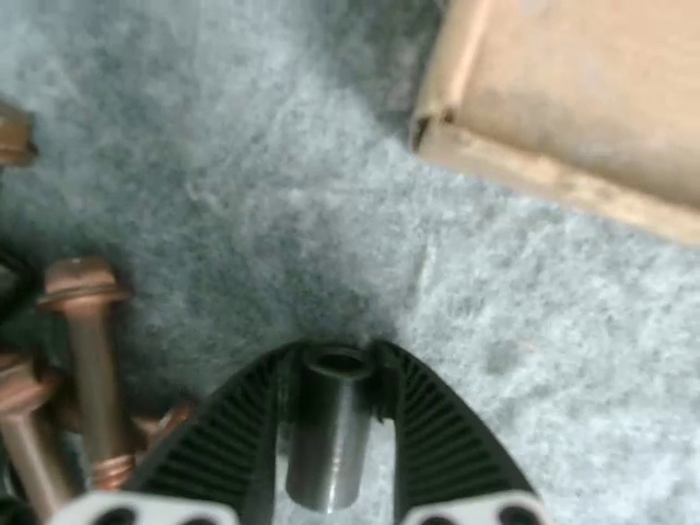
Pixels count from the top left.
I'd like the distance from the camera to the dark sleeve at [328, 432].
The camera is 4.1in from the dark sleeve at [328, 432].

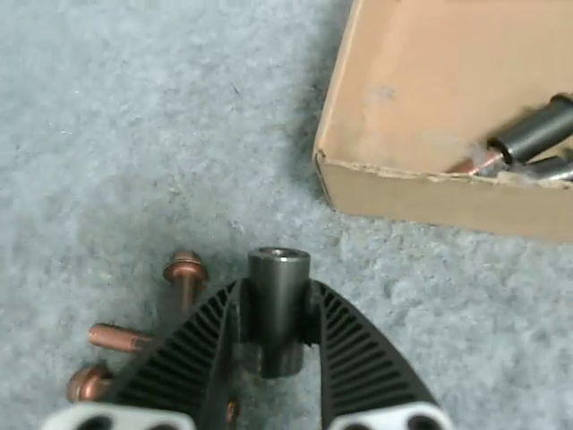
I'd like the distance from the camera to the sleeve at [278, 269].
The camera is 4.7in from the sleeve at [278, 269].

